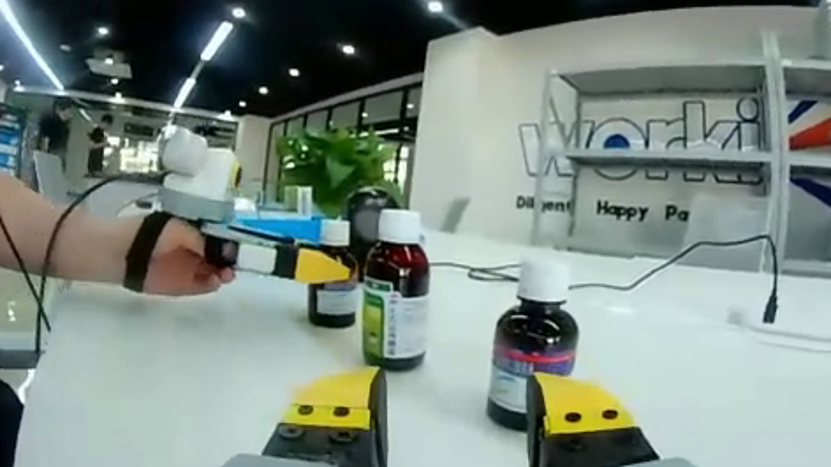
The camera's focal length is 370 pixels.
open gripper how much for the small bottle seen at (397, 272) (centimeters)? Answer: I'd estimate 4.4 cm.
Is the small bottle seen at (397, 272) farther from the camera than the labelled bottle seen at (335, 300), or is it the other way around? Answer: It's the labelled bottle.
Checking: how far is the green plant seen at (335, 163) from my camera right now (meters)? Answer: Estimated at 0.828 m.
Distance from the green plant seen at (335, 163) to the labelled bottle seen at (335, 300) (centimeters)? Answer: The distance is about 57.9 cm.
